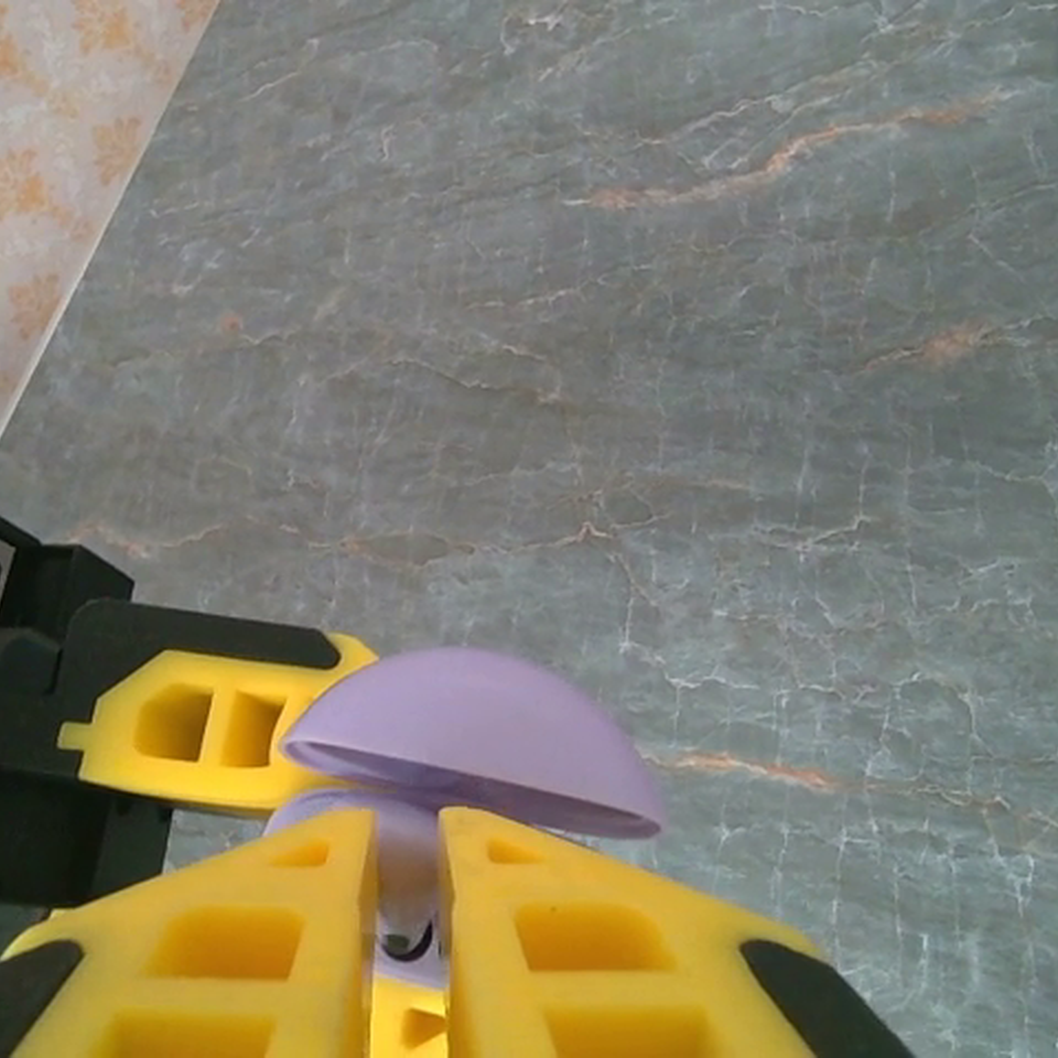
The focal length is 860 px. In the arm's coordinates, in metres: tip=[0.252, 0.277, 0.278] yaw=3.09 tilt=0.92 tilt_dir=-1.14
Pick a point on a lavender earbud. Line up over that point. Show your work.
Lavender earbud: pixel (404, 884)
Going straight down, the gripper lands at: (429, 844)
Error right in the image ≈ -0.004 m
Error up in the image ≈ -0.004 m
Image right, in the arm's axes = (cos(yaw), sin(yaw)) = (cos(3.09), sin(3.09)) = (-0.999, 0.052)
Image up, in the arm's axes = (-sin(yaw), cos(yaw)) = (-0.052, -0.999)
Move = error right × image right + error up × image up = -0.004 × (-0.999, 0.052) + (-0.004) × (-0.052, -0.999) = (0.004, 0.004) m
Target = tip + move = (0.252, 0.277) + (0.004, 0.004) = (0.256, 0.281) m
Distance to move = √(0.004² + 0.004²) = 0.006 m
Lined up before moving (within 0.02 m)? 0.006 < 0.02, so yes
